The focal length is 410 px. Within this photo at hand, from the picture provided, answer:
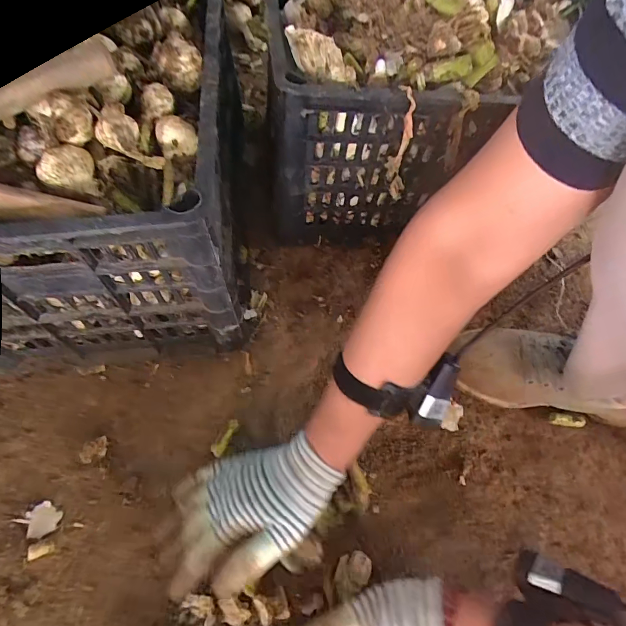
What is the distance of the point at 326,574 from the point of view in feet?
1.197

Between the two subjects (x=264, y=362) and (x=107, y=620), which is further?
(x=264, y=362)

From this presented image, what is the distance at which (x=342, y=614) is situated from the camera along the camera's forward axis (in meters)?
0.314

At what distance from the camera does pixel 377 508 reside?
0.412 metres

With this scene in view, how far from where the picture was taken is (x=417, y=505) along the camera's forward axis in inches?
16.55

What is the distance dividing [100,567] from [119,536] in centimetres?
2.7

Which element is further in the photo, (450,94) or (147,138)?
(450,94)

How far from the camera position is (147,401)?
0.454 m

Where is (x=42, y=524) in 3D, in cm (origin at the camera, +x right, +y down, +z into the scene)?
(-25.7, 20.1, 38.7)

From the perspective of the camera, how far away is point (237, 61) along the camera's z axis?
0.774m

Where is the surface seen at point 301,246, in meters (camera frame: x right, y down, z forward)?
(-0.016, -0.093, 0.573)

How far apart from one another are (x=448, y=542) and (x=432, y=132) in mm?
425

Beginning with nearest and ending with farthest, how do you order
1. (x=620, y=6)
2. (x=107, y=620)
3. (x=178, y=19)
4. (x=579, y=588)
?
(x=620, y=6), (x=579, y=588), (x=107, y=620), (x=178, y=19)

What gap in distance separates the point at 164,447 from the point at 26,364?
0.193 meters

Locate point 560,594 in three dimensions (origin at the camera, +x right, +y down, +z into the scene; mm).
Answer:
(182, 207, 300)

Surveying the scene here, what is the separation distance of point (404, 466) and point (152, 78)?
1.530 ft

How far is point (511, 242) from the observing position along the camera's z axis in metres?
0.266

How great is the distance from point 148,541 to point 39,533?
0.102 meters

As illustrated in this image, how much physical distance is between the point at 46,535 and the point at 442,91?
1.860 feet

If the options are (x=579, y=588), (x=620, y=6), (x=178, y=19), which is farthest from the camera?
(x=178, y=19)

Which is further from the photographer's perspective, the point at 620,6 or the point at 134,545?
the point at 134,545

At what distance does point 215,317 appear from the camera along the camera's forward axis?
0.400 metres

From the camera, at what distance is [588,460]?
0.462 m
